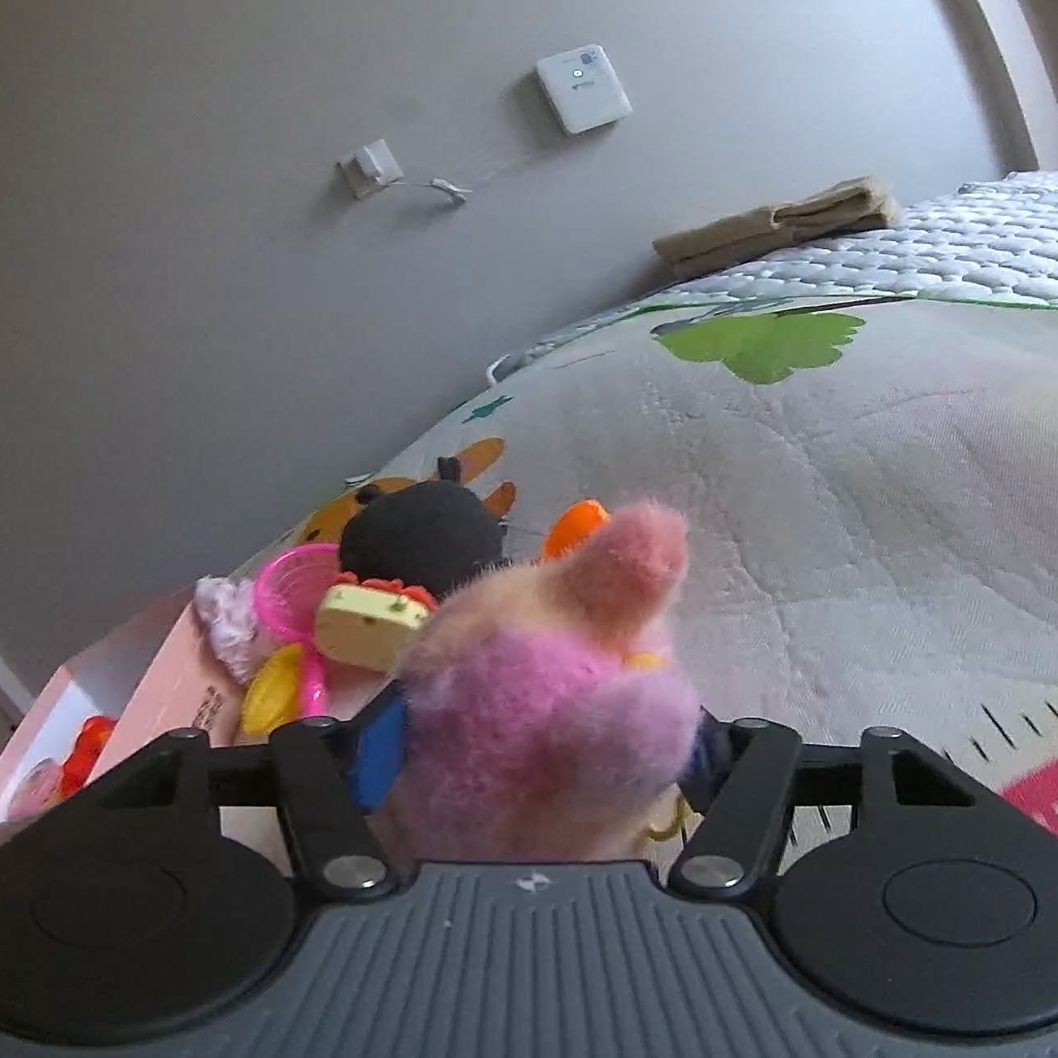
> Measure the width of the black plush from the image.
~7.8 cm
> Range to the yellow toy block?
~25.6 cm
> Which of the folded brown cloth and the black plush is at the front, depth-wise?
the black plush
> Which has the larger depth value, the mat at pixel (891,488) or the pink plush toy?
the mat
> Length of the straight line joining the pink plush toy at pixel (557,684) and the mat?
~16.7 cm
